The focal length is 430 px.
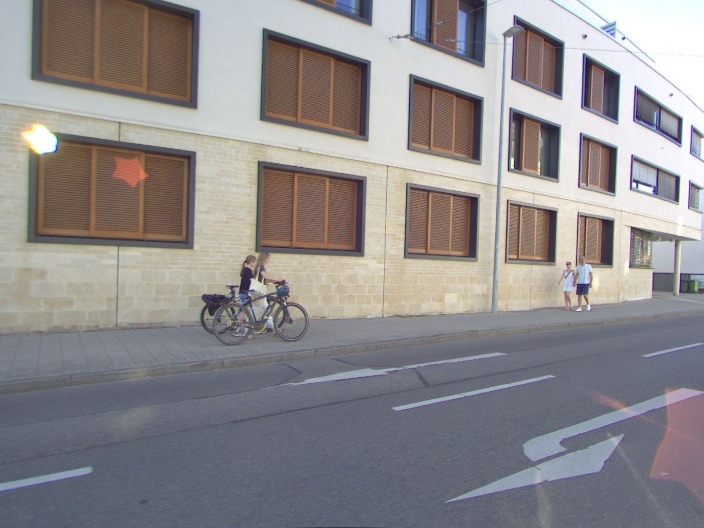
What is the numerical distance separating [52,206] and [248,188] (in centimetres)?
393

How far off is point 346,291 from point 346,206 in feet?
7.21

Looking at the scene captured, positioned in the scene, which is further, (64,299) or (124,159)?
(124,159)

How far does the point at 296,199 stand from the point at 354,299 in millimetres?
2975

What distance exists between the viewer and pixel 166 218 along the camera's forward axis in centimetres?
955

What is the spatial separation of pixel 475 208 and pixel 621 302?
30.7 ft

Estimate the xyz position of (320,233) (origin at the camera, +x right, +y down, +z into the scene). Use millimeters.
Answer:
(-807, -756, 11252)

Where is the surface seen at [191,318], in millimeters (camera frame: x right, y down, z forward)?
(-3576, 1175, 9564)

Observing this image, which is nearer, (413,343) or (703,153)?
(413,343)

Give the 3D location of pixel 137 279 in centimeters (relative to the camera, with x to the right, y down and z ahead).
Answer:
(-452, 31, 907)

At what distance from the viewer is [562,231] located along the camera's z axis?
55.7 ft

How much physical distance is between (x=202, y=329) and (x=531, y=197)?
12363 millimetres

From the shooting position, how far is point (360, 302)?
1175cm

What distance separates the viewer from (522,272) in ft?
51.0

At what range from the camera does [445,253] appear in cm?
1378

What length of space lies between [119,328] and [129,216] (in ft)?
7.34

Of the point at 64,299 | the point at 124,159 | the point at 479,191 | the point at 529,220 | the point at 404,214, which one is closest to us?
the point at 64,299

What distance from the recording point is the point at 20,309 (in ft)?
26.6

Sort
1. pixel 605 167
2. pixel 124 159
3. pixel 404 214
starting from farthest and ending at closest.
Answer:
pixel 605 167 > pixel 404 214 > pixel 124 159

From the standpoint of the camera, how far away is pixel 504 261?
49.1ft

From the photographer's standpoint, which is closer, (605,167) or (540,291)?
(540,291)

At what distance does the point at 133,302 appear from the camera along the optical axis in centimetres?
903

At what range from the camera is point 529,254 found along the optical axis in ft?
52.6
